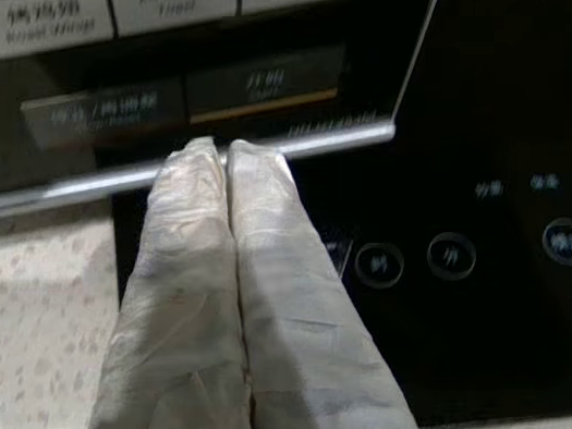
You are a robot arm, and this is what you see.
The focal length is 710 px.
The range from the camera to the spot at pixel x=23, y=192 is 16.6 centimeters.
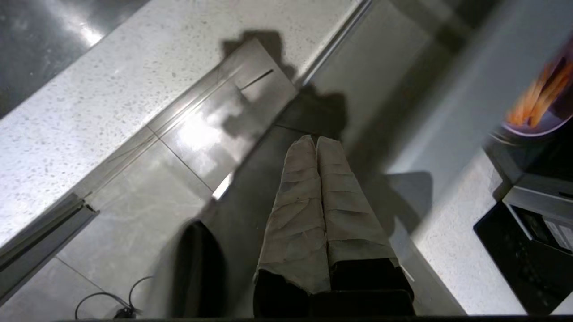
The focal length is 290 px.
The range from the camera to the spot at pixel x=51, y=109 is 32.9 centimeters.
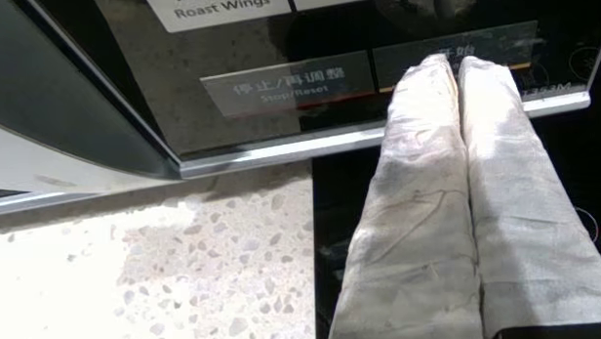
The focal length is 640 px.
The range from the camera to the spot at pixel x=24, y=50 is 10.7 centimeters.
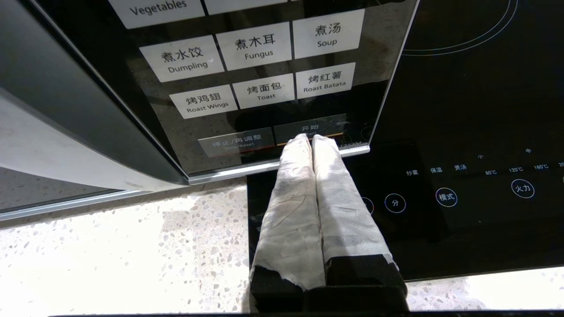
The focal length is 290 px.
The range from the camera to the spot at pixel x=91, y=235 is 18.9 centimeters.
